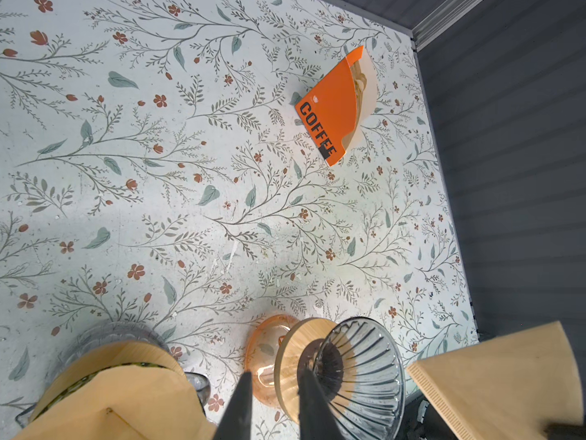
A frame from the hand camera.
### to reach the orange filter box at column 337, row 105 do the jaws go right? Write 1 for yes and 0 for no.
1

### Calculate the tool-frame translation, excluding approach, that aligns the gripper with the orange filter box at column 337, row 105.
right: 9.5 centimeters, up: 5.9 centimeters

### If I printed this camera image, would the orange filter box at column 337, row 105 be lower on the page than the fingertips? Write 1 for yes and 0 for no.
0

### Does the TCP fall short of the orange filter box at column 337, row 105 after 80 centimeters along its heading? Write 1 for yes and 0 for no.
0

